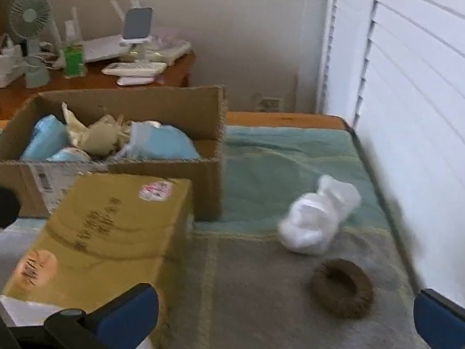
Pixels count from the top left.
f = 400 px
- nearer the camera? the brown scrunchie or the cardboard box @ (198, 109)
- It's the brown scrunchie.
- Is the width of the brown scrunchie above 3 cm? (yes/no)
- yes
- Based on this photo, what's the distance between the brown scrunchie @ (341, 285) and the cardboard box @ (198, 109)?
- About 24.7 cm apart.
